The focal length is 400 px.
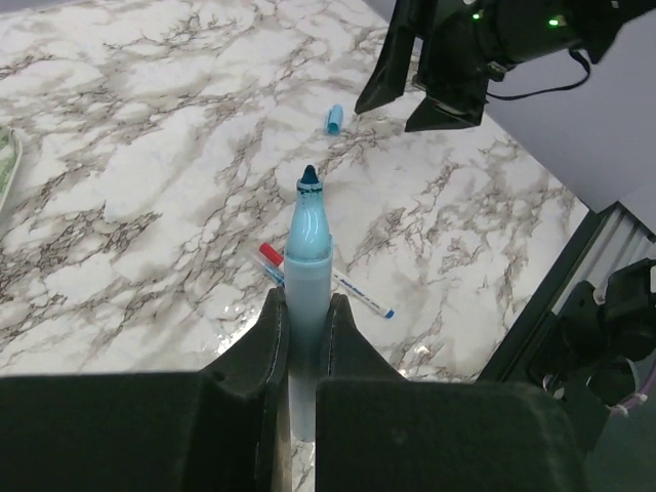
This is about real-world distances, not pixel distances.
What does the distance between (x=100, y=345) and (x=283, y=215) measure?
0.233 metres

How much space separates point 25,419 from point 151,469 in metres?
0.011

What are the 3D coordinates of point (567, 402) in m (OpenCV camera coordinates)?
(0.288, 0.184, 0.483)

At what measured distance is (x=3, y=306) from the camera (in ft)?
1.155

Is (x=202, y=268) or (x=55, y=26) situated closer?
(x=202, y=268)

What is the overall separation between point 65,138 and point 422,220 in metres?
0.442

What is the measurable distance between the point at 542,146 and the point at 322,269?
0.746 metres

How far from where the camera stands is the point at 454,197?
0.586m

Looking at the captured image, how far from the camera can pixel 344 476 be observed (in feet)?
0.094

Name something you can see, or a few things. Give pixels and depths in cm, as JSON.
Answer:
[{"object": "thick light blue pen", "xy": [309, 241], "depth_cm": 11.2}]

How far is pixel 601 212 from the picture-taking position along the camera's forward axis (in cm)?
71.4

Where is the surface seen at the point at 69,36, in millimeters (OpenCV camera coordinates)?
(-332, -272, 503)

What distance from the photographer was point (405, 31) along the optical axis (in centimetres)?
32.8

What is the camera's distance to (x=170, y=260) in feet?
1.367

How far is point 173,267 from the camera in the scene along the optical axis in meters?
0.415

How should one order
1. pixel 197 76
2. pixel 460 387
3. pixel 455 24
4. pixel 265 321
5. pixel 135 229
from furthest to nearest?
pixel 197 76
pixel 135 229
pixel 455 24
pixel 265 321
pixel 460 387

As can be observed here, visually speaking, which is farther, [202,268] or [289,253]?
[202,268]

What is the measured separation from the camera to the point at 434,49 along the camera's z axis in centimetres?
31.9
